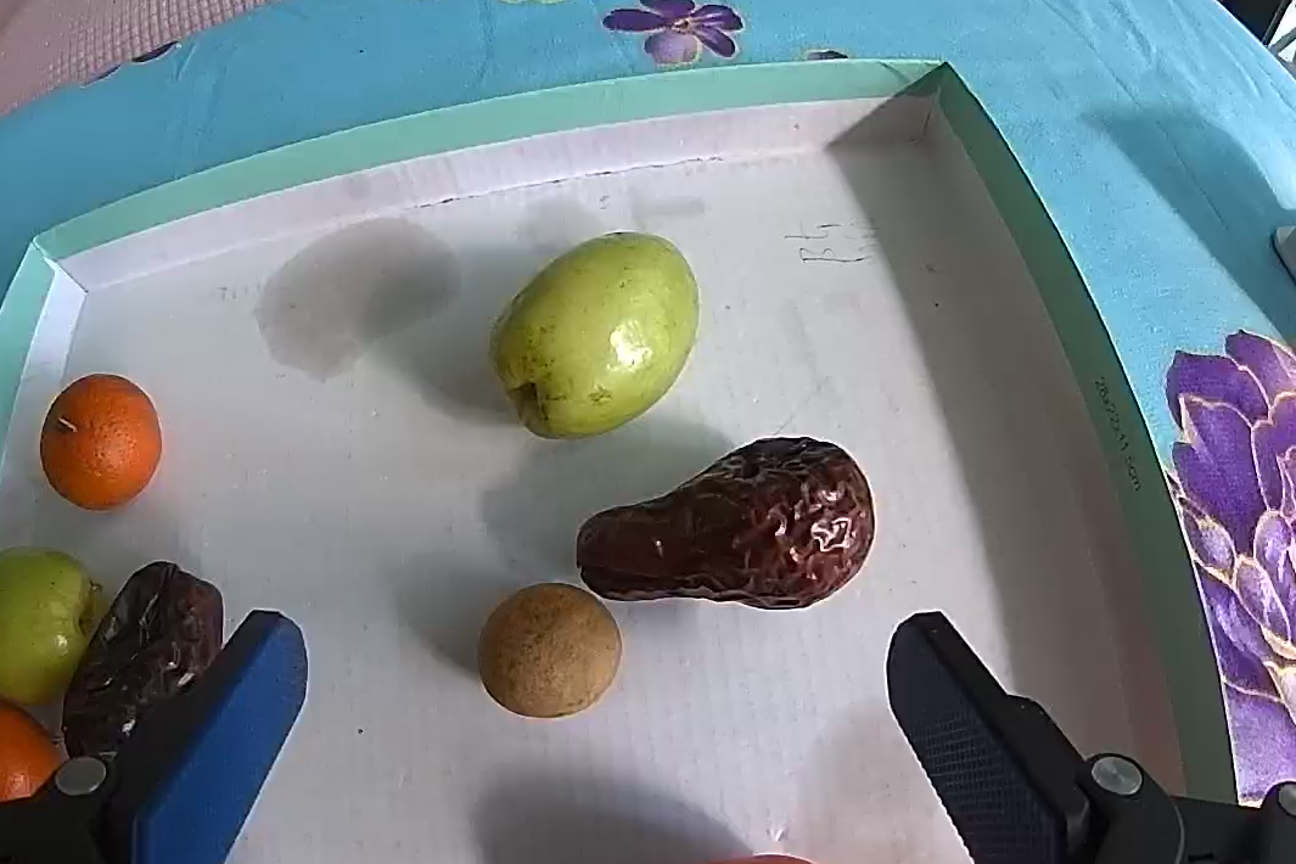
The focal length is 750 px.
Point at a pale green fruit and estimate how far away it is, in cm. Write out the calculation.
Pixel: (598, 336)
Edge pixels: (506, 389), (695, 281)
Size in the image = √((695 - 506)² + (389 - 281)²) = 218 px
True size ≈ 4.5 cm
Depth = focal length × true size / size in the image = 750 × 4.5 / 218 = 15.5 cm
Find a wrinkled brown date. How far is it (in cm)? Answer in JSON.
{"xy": [774, 528], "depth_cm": 12.5}
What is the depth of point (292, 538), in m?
0.167
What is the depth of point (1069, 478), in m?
0.152
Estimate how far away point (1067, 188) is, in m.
0.191
